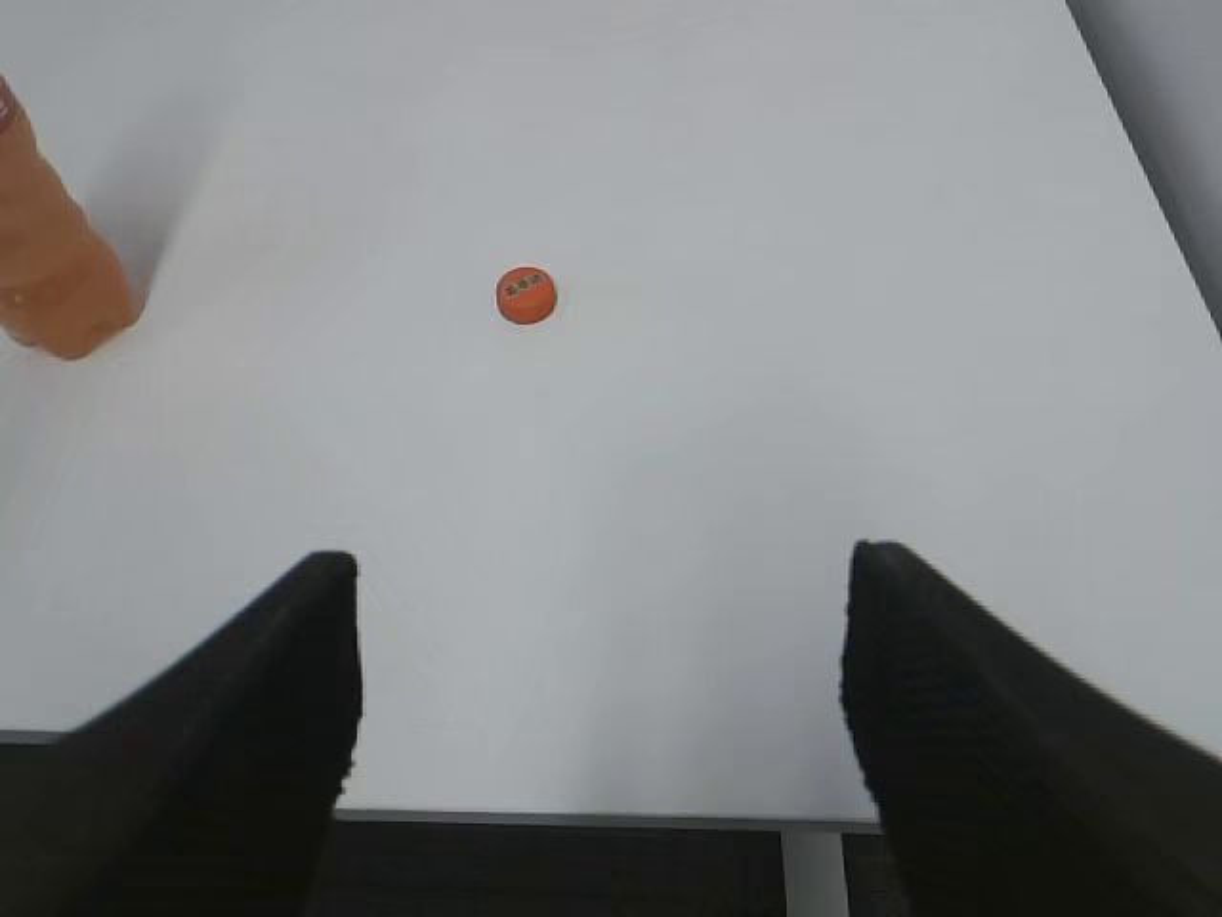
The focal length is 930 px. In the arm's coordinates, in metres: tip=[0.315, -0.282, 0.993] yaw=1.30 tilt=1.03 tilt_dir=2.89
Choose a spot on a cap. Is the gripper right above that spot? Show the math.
Cap: at (526, 295)
Going straight down, the gripper lands at: (627, 897)
Gap right in the image ≈ -0.041 m
Gap up in the image ≈ 0.261 m
Image right, in the arm's axes = (cos(yaw), sin(yaw)) = (cos(1.30), sin(1.30)) = (0.267, 0.964)
Image up, in the arm's axes = (-sin(yaw), cos(yaw)) = (-0.964, 0.267)
Move = gap right × image right + gap up × image up = -0.041 × (0.267, 0.964) + 0.261 × (-0.964, 0.267) = (-0.263, 0.030) m
New position = tip + move = (0.315, -0.282) + (-0.263, 0.030) = (0.052, -0.252) m
Length of the move = √((-0.263)² + 0.030²) = 0.265 m
Lined up (within 0.02 m)? 0.265 ≥ 0.02, so no
